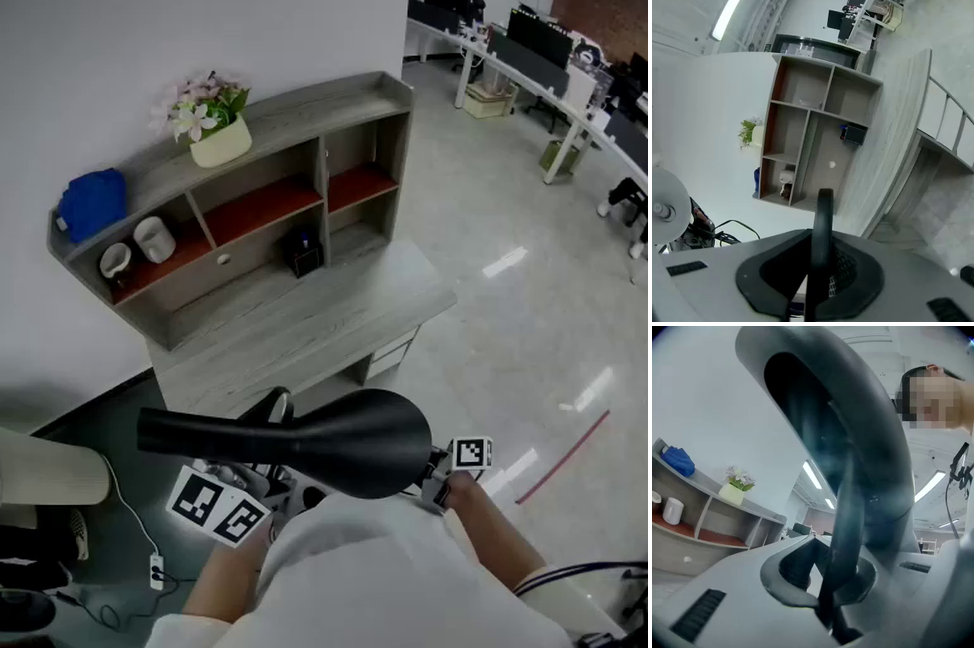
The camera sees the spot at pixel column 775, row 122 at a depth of 0.728 meters.
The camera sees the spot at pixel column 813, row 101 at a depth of 0.703 meters.
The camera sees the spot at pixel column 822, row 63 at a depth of 0.540 meters.
